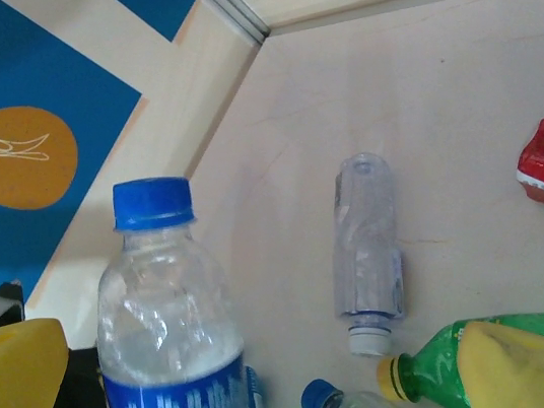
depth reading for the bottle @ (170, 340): 14.4 cm
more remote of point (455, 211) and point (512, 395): Point (455, 211)
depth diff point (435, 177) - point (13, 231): -22.5 cm
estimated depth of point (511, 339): 8.2 cm
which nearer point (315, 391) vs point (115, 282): Point (115, 282)
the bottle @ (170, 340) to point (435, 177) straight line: 30.9 cm
